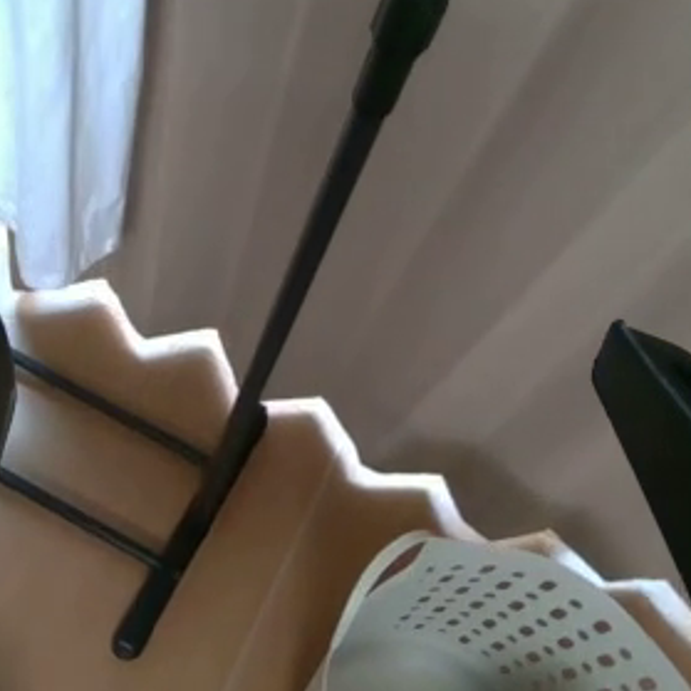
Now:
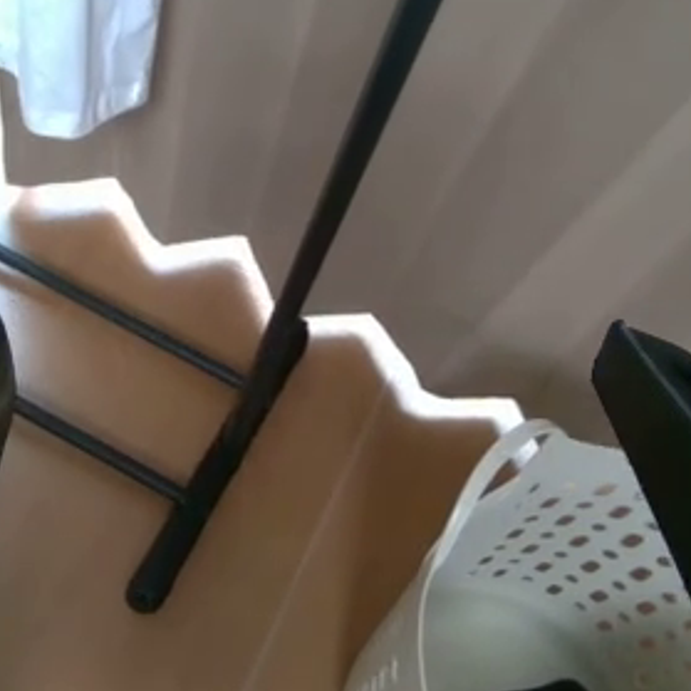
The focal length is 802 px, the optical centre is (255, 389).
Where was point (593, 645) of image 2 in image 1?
[497, 684]
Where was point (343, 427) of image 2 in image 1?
[295, 497]
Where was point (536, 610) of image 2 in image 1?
[451, 655]
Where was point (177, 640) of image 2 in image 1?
[150, 684]
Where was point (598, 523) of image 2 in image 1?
[488, 592]
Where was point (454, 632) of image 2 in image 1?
[380, 675]
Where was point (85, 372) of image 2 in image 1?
[76, 453]
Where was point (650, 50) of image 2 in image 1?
[511, 236]
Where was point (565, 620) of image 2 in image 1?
[476, 664]
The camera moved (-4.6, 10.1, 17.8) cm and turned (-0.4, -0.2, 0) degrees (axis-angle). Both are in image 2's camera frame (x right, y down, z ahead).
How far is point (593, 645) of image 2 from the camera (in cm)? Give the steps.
Match in image 1: (497, 684)
Lens distortion: small
With the camera's turn undone = (497, 684) rotated by (0.4, 0.2, 0) degrees = (499, 678)
Disparity in x = 499 - 593 = -94 px
Pixels from centre = 499 - 255 = 244 px
Depth = (focal length * move right - pixels from centre * move ahead) / disparity = (802 * (-4.6) - 244 * 17.8) / (-94) = (-3689.2 - 4343.2) / (-94) = -8032.4 / (-94) = 85.5 cm
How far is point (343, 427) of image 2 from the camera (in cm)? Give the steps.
Match in image 1: (295, 497)
Lens distortion: small
With the camera's turn undone = (295, 497) rotated by (0.4, 0.2, 0) degrees = (298, 491)
Disparity in y = 491 - 427 = 64 px
Pixels from centre = 491 - 389 = 102 px
Depth = (focal length * move down - pixels from centre * move ahead) / disparity = (802 * 10.1 - 102 * 17.8) / 64 = (8100.2 - 1815.6) / 64 = 6284.6 / 64 = 98.2 cm
